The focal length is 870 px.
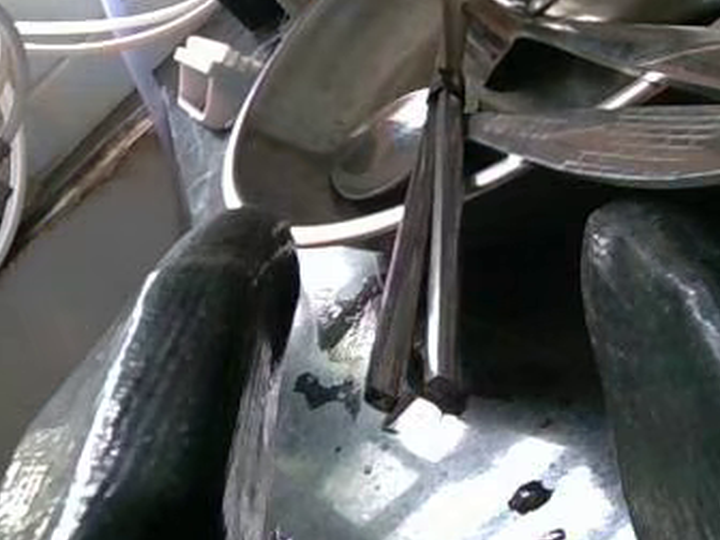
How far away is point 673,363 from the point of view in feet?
0.244

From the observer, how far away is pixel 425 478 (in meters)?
0.153

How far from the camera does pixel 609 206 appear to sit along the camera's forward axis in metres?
0.096

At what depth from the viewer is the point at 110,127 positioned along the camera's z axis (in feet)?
1.759

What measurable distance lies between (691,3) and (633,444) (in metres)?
0.101

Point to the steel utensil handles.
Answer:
[412,279]

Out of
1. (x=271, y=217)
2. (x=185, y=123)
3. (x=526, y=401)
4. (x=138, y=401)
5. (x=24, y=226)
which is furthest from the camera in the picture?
(x=24, y=226)

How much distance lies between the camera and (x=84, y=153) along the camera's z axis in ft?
1.763

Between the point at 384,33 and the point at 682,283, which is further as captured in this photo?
the point at 384,33

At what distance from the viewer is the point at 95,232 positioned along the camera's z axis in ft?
1.719

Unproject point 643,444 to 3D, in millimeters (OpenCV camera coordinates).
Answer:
(28, 17, 85)

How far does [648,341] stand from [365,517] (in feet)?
0.287

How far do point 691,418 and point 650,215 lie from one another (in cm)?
2.4

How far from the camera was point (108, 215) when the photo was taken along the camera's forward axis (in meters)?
0.521

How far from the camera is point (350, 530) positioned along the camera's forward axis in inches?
6.10

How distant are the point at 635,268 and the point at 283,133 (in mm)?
162

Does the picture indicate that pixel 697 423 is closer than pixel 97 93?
Yes

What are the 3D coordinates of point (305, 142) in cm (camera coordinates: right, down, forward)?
(-1.5, -3.5, 23.4)
